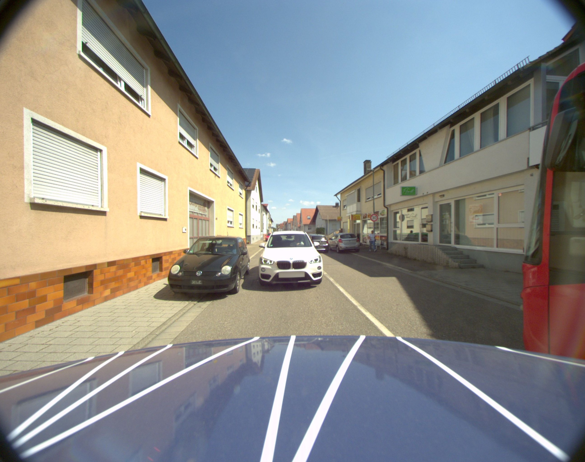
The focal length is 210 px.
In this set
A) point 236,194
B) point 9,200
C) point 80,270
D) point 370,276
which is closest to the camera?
point 9,200

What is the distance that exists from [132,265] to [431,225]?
1297 centimetres

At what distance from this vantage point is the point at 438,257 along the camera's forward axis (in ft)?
30.4

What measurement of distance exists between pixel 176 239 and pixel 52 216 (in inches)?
164

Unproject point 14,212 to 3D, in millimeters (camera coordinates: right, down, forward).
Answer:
(-4061, -303, 2987)

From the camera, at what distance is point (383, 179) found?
1653cm

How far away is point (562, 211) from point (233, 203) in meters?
16.7

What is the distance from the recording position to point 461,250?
948cm

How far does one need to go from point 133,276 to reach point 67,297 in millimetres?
1499

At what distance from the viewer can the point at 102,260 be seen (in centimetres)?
443

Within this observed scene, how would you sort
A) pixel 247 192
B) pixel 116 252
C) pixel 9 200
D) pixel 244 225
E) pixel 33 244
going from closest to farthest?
pixel 9 200 → pixel 33 244 → pixel 116 252 → pixel 244 225 → pixel 247 192

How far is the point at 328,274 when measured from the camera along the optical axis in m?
8.00

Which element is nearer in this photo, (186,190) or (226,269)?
(226,269)

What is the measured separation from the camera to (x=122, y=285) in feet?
16.2

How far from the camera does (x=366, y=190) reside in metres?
19.9

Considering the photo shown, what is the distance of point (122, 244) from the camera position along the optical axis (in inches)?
198

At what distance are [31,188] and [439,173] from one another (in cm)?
1340

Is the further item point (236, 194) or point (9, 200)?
point (236, 194)

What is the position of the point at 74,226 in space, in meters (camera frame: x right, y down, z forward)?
(-4.13, -0.12, 3.86)

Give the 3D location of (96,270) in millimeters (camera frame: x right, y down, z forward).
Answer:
(-4116, 769, 4286)

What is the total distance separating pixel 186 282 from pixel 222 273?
767 mm

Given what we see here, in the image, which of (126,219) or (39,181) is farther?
(126,219)

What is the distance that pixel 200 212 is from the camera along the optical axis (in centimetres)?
1045
